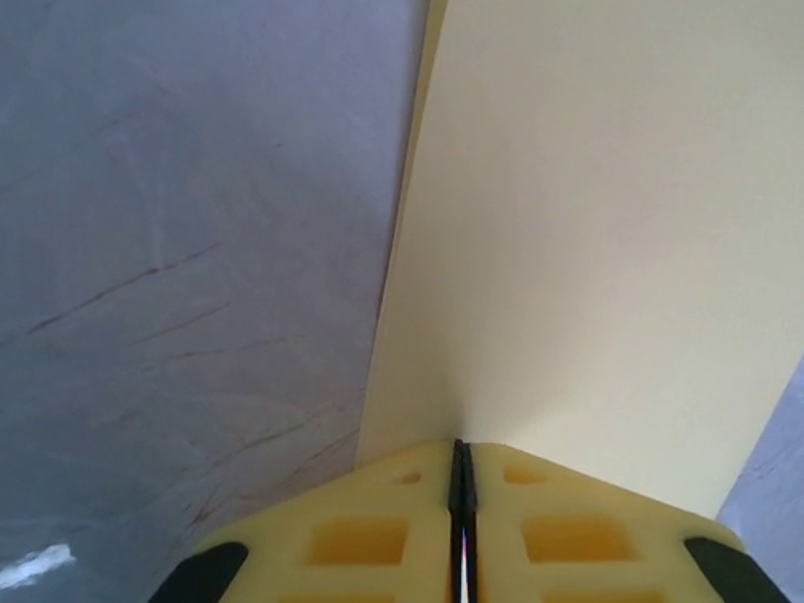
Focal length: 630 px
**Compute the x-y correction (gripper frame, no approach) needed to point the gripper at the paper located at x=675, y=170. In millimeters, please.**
right: 32 mm, up: 39 mm

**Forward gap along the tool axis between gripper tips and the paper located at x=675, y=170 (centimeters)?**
2.2 cm

